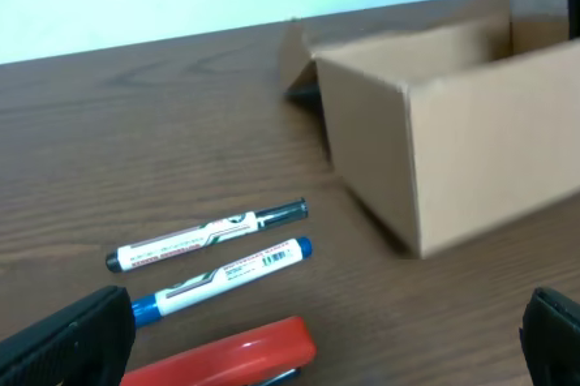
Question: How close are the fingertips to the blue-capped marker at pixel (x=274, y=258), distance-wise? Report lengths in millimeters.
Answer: 186

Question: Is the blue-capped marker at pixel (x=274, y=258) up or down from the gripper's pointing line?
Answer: down

